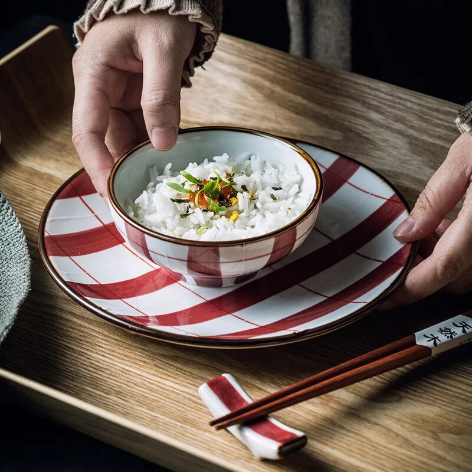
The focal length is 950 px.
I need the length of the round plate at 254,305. 7.8 inches
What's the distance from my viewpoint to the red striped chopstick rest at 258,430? 17.2 inches
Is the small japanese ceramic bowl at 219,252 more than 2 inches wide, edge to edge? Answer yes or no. yes
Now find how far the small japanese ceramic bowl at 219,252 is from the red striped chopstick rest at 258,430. 3.6 inches
